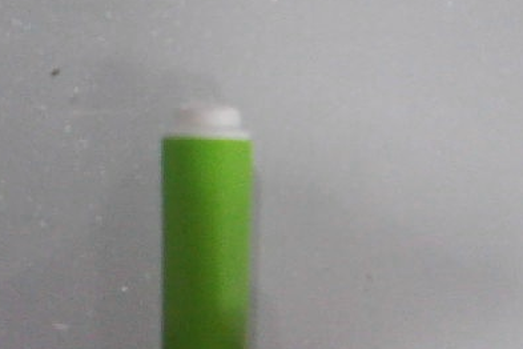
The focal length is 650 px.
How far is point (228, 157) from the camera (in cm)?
9.9
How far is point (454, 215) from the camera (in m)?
0.124
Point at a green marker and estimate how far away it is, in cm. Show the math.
Location: (208, 287)
Endpoints: (162, 336), (247, 336)
Span in the image = 247 − 162 = 85 px
Actual span ≈ 1.4 cm
Depth = focal length × actual span / span in the image = 650 × 1.4 / 85 = 10.7 cm
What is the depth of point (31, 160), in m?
0.119
